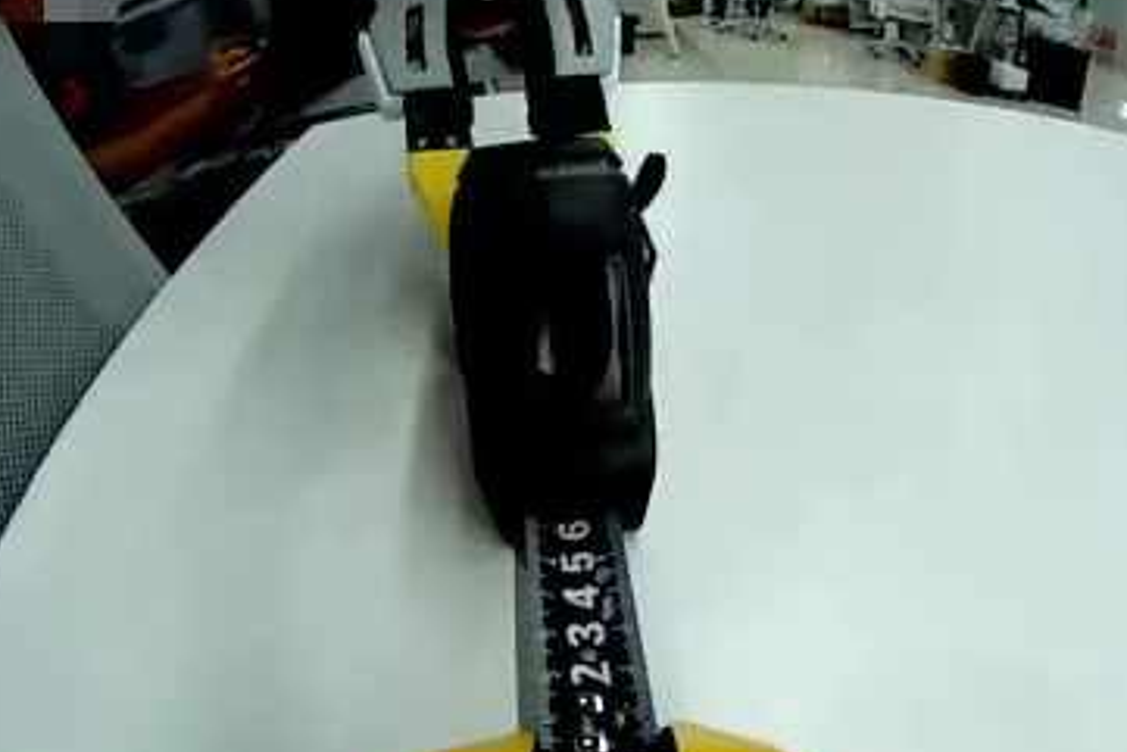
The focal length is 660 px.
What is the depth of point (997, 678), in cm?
13.6
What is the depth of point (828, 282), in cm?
27.1
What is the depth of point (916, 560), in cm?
16.5
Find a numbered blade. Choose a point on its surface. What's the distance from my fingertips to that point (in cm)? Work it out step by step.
Where the fingertips would meet: pixel (630, 724), depth ≈ 12.5 cm
Numbered blade: pixel (582, 672), depth ≈ 12.7 cm
Ahead = object depth − fingertip depth = 12.7 − 12.5 = 0.2 cm
Right of the fingertips ≈ -1.0 cm
Down from the fingertips ≈ -1.1 cm
Total distance = √(ahead² + right² + down²) = √(0.2² + (-1.0)² + (-1.1)²) = 1.5 cm
